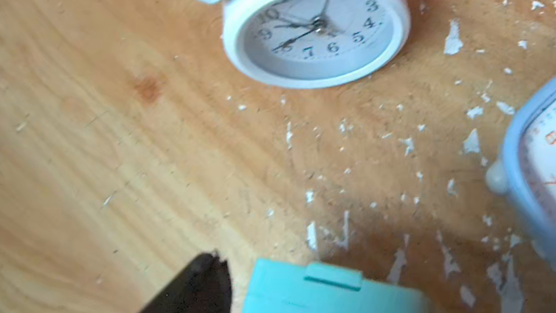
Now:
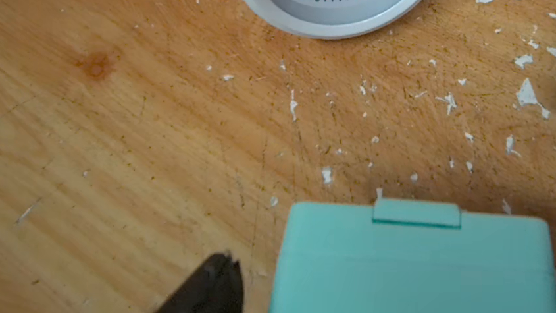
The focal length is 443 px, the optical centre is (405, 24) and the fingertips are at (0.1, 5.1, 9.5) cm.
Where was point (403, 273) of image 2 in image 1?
out of view
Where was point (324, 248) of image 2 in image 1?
[271, 291]
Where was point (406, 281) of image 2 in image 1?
out of view
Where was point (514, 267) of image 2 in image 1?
out of view
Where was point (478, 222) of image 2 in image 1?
[372, 288]
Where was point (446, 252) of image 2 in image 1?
[347, 307]
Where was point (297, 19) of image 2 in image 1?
[285, 78]
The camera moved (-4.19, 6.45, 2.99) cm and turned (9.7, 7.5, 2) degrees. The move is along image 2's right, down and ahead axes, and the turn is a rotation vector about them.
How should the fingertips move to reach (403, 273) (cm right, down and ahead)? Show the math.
Match in image 1: out of view, so can't triangulate
Estimated depth: about 9.3 cm
Right of the camera: about 0.0 cm
Down from the camera: about 4.9 cm
From the fingertips = (right, down, depth) - fingertips = (0.0, 4.9, 9.3) - (0.1, 5.1, 9.5) = (-0.1, -0.2, -0.2) cm
Between the fingers? yes
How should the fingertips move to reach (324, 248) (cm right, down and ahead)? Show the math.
Match in image 1: (271, 291)
Lens distortion: small
With the camera's turn undone = (271, 291) rotated by (-9.7, -7.5, -2) degrees = (194, 432)
Parallax in y = 432 - 248 = 184 px
Pixels from centre = 432 - 24 = 408 px
Depth = (focal length * move down - pixels from centre * move ahead) / parallax = (443 * 6.45 - 408 * 2.99) / 184 = (2857.35 - 1219.92) / 184 = 1637.43 / 184 = 8.9 cm
Right of the camera: about -1.6 cm
Down from the camera: about 4.2 cm
From the fingertips = (right, down, depth) - fingertips = (-1.6, 4.2, 8.9) - (0.1, 5.1, 9.5) = (-1.7, -0.9, -0.6) cm
Between the fingers? maybe
